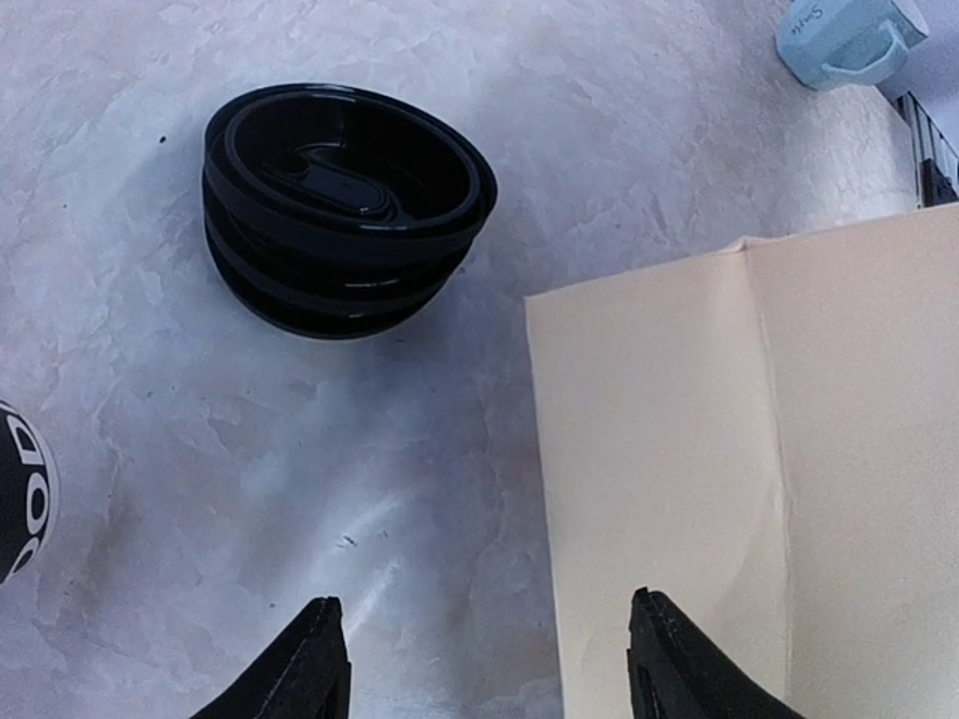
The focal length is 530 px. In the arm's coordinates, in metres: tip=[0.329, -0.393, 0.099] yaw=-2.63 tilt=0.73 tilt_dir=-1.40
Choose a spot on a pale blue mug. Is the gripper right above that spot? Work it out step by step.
Pale blue mug: at (847, 36)
Where the gripper would land: (415, 558)
Gap right in the picture ≈ 0.275 m
Gap up in the picture ≈ 0.296 m
Picture right, in the arm's axes = (cos(yaw), sin(yaw)) = (cos(-2.63), sin(-2.63)) = (-0.872, -0.490)
Picture up, in the arm's axes = (-sin(yaw), cos(yaw)) = (0.490, -0.872)
Move = gap right × picture right + gap up × picture up = 0.275 × (-0.872, -0.490) + 0.296 × (0.490, -0.872) = (-0.095, -0.393) m
New position = tip + move = (0.329, -0.393) + (-0.095, -0.393) = (0.234, -0.786) m
Distance to move = √((-0.095)² + (-0.393)²) = 0.404 m
Lined up (within 0.02 m)? 0.404 ≥ 0.02, so no
